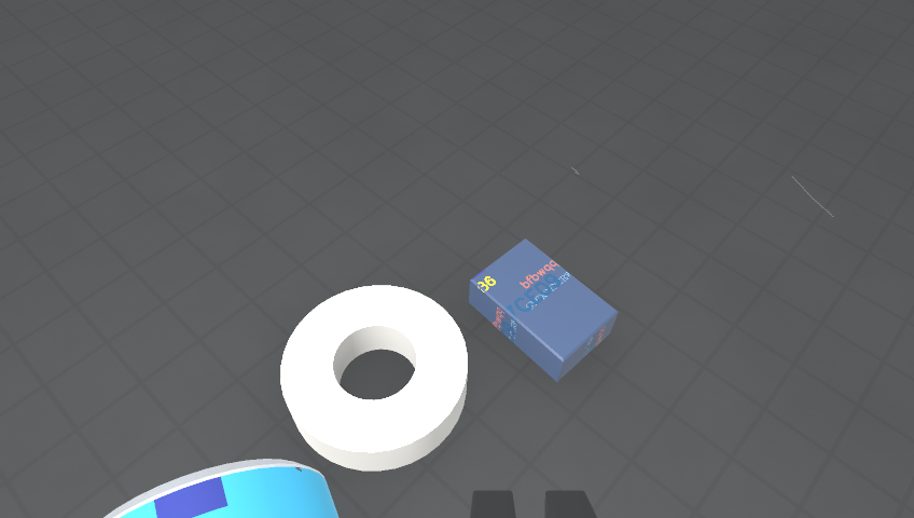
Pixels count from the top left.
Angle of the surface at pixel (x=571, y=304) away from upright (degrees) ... 90 deg
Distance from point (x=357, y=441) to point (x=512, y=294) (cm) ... 8.6 centimeters
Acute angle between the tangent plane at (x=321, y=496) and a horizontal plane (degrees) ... 72 deg
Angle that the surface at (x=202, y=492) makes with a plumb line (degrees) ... 78 deg
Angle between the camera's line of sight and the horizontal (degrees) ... 52 deg
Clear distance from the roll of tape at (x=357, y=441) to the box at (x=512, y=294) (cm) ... 1.8 centimeters
